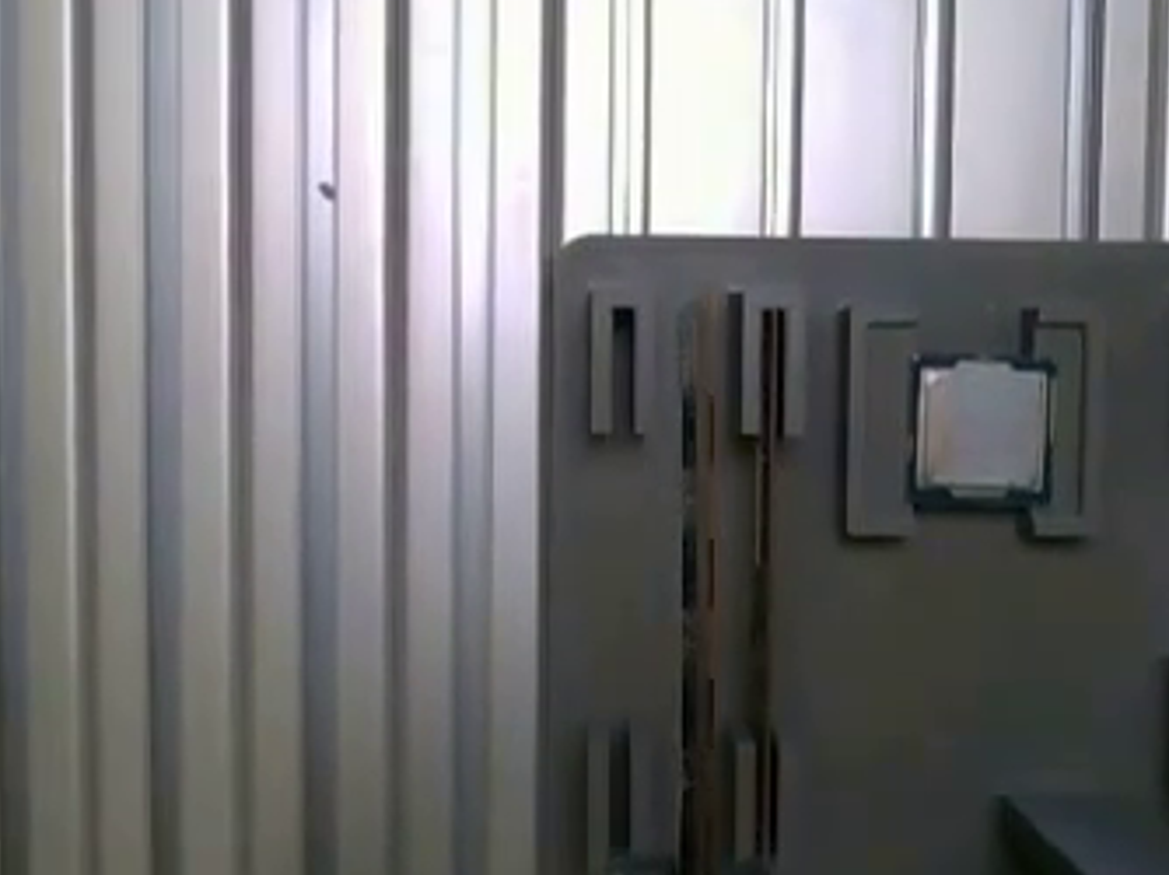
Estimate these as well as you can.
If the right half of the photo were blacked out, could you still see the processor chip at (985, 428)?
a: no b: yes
a: no
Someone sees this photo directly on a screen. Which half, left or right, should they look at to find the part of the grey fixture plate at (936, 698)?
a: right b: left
a: right
